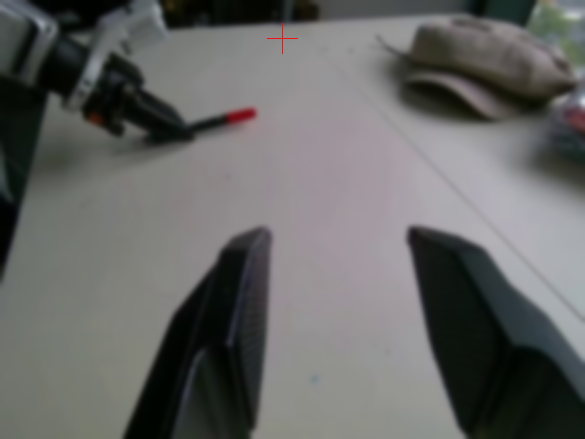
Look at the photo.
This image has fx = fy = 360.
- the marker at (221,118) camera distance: 38.4 cm
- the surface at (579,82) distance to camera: 37.6 cm
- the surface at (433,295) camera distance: 8.5 cm
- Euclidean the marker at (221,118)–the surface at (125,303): 22.0 cm
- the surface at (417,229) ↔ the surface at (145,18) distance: 31.2 cm
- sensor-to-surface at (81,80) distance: 29.5 cm
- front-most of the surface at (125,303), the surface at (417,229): the surface at (417,229)
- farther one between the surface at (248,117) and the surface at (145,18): the surface at (248,117)
